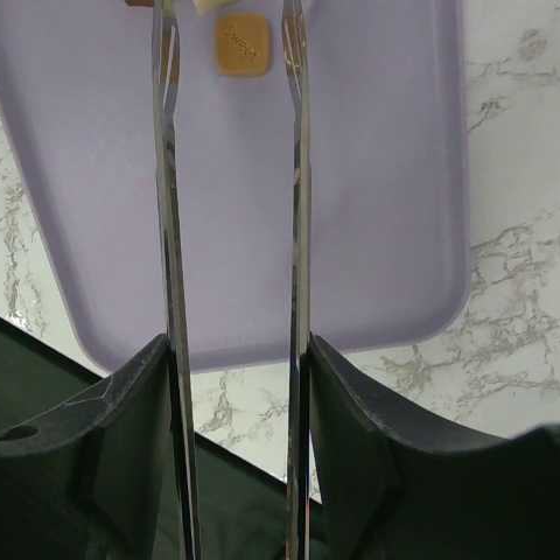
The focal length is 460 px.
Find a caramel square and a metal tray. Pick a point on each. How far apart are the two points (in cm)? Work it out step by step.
Caramel square: at (242, 34), depth ≈ 20.7 cm
Metal tray: at (65, 61), depth ≈ 22.4 cm
Offset in the image plane ≈ 8.7 cm
Depth offset = 22.4 − 20.7 = 1.7 cm
Straight-line distance = √(offset in the image plane² + depth offset²) = √(8.7² + 1.7²) = 8.9 cm
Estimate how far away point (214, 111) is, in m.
0.228
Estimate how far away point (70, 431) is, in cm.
7.4
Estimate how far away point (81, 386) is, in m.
0.290
